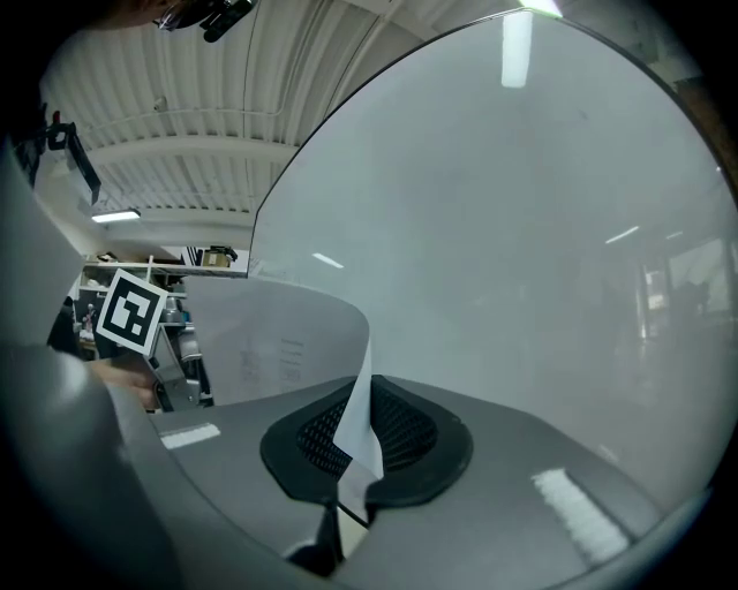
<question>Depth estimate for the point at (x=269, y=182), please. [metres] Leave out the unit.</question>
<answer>1.9</answer>
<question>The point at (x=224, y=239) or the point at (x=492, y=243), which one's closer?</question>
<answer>point at (x=492, y=243)</answer>
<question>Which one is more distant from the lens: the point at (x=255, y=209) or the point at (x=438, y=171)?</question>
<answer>point at (x=255, y=209)</answer>
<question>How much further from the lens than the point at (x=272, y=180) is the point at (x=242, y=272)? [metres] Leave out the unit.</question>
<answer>0.5</answer>
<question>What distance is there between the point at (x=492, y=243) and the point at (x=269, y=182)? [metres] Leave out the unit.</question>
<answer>2.7</answer>
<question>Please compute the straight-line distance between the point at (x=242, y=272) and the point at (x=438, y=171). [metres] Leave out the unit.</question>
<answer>3.0</answer>
